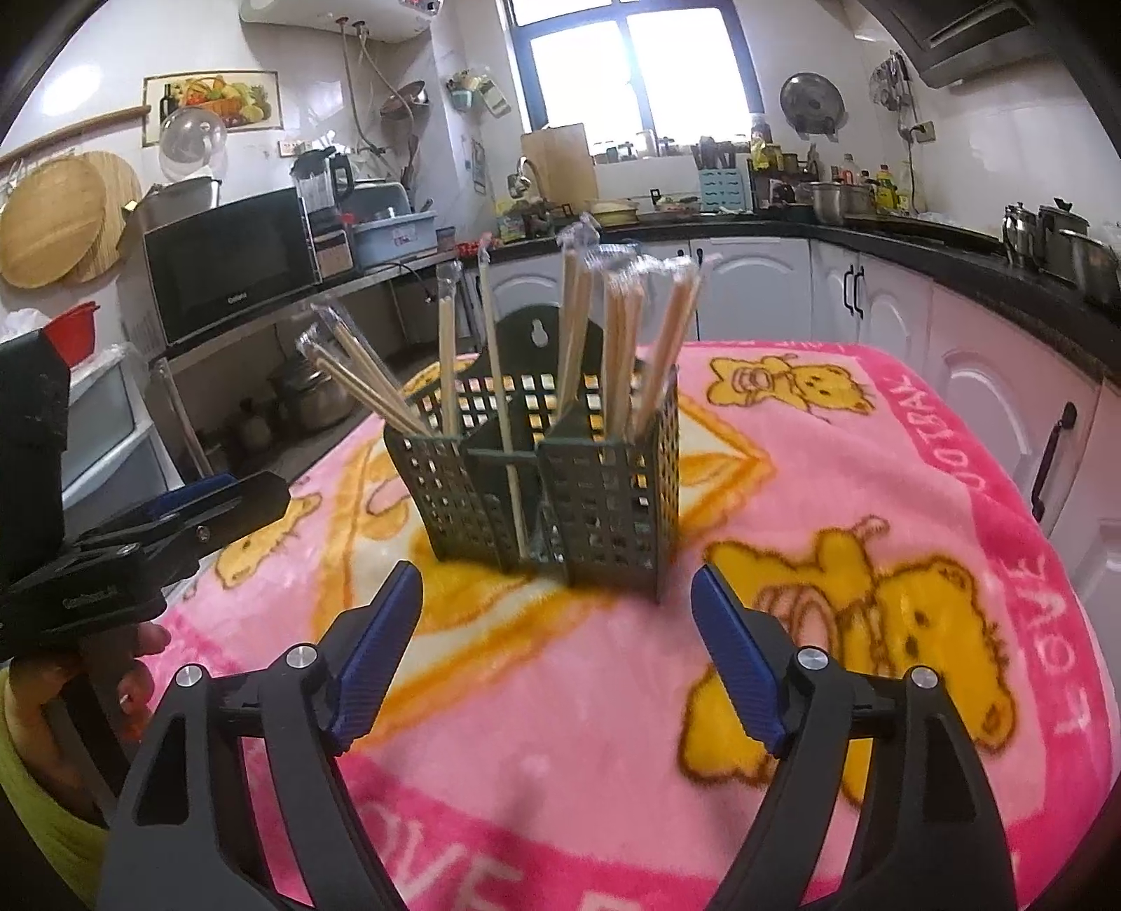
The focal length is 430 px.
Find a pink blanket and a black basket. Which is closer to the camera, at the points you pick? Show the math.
Pink blanket: at (558, 751), depth ~ 17.4 cm
Black basket: at (597, 501), depth ~ 22.7 cm
Compare the depths: 17.4 < 22.7
Answer: pink blanket
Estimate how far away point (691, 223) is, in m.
1.23
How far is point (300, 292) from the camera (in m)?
0.83
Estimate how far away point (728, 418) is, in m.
0.42
